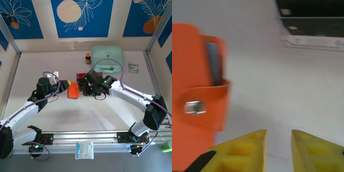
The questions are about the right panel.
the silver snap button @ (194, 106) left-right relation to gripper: Left.
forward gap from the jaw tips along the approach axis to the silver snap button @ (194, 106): 0.005 metres.
